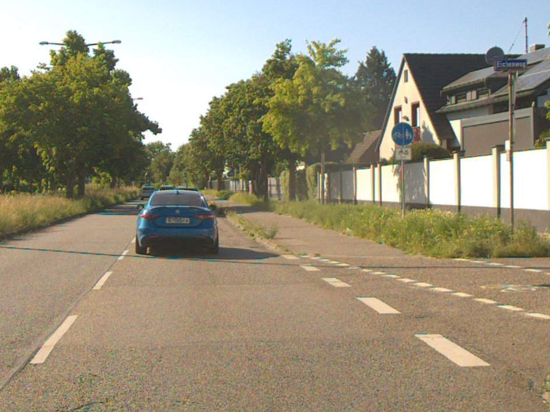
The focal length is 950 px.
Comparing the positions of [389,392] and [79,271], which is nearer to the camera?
[389,392]

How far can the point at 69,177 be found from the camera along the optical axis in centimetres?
5934

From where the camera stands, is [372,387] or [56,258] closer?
[372,387]

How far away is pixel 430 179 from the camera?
34347mm

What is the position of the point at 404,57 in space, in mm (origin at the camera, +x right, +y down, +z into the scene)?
(7108, -7831, 52864)

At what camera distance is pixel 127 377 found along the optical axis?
24.1 feet

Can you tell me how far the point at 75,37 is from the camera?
223 feet

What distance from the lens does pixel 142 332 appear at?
971cm

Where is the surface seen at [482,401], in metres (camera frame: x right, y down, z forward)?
(1.42, 1.28, 6.68)

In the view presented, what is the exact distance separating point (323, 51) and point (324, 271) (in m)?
23.2

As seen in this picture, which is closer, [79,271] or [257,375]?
[257,375]

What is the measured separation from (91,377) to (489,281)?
7.80 metres

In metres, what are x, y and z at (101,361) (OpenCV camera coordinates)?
(-1.46, 1.26, 7.91)

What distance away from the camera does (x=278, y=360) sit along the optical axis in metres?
8.01

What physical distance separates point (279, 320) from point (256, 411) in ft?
13.3

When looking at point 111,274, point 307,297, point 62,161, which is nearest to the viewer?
point 307,297

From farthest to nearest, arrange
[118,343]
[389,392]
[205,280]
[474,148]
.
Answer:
[474,148] > [205,280] > [118,343] > [389,392]

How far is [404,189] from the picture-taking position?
126 feet

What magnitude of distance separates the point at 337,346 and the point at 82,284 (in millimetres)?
6807

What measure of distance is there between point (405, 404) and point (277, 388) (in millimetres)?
979

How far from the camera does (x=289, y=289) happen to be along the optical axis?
527 inches

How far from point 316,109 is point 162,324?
1173 inches

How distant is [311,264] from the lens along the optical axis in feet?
59.4
